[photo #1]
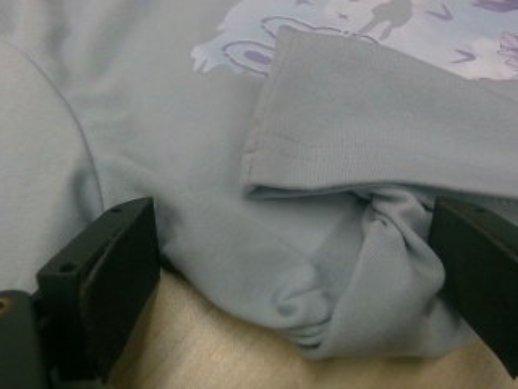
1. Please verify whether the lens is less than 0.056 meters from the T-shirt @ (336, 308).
no
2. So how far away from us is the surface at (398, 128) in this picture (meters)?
0.099 meters
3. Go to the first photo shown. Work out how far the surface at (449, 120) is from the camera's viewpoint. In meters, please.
0.099 meters
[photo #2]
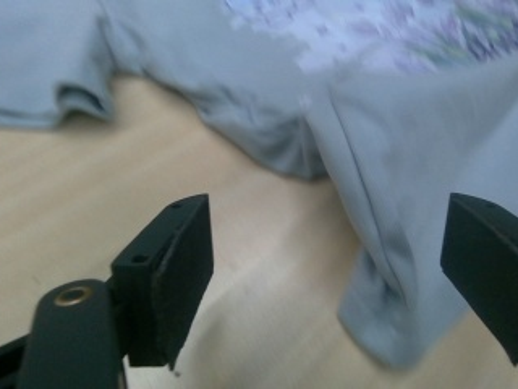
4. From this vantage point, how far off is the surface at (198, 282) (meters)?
0.088 meters
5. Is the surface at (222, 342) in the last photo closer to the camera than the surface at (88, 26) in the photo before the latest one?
yes
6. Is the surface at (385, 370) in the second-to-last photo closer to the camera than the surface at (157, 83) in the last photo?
yes
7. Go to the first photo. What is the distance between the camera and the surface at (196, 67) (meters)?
0.154 meters
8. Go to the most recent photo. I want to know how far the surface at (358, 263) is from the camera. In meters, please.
0.132 meters
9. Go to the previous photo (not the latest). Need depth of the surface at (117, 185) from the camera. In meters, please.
0.095 meters
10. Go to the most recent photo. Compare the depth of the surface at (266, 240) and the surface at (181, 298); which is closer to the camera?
the surface at (181, 298)
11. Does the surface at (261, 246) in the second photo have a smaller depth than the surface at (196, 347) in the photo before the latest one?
no
